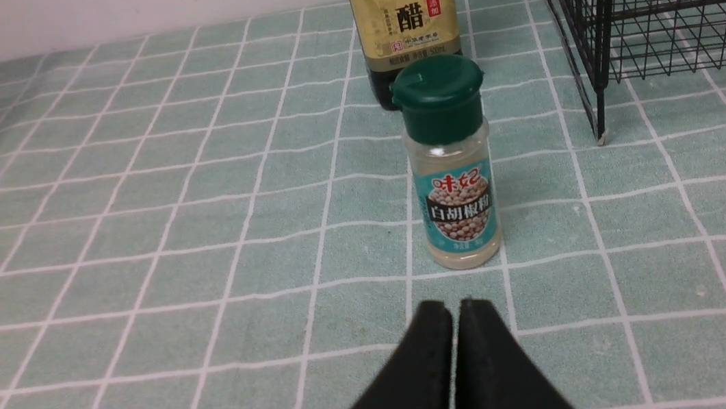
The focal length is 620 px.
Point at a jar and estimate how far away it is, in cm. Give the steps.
Location: (451, 163)
Edges: (411, 166), (489, 158)
Size in pixels = √((489 - 411)² + (166 - 158)²) = 78 px
Physical size ≈ 3.5 cm
Distance = focal length · physical size / size in pixels = 620 · 3.5 / 78 = 27.8 cm
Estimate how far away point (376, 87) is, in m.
0.416
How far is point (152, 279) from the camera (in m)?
0.333
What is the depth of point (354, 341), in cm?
28.5
